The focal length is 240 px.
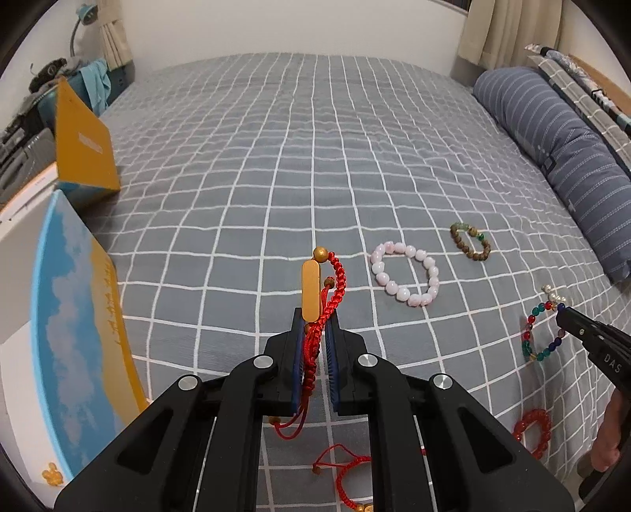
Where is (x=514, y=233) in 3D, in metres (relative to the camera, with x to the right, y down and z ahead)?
(0.304, -0.039, 0.274)

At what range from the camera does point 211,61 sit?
63.5 centimetres

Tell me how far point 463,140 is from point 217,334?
0.633 metres

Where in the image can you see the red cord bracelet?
(329,299)

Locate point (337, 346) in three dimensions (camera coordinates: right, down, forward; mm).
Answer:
(9, 33, 86)

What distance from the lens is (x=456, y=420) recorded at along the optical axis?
4.5 cm

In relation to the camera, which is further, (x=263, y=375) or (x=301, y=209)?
(x=301, y=209)

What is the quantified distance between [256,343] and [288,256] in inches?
3.43

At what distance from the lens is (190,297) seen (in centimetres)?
19.3

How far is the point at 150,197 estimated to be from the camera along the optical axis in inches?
10.93

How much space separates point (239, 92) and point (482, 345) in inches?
29.30

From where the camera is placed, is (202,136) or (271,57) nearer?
(202,136)

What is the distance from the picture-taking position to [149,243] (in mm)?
224

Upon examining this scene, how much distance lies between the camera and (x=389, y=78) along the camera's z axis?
2.021ft

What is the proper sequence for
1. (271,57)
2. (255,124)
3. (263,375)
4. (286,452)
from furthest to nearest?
(271,57), (255,124), (286,452), (263,375)

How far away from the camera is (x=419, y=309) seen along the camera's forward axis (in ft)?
0.658

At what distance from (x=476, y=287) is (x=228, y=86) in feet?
2.537

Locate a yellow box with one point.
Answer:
[84, 145]

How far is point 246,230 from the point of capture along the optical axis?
9.60 inches

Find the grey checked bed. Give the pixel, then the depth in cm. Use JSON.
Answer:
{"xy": [275, 166], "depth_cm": 32.0}
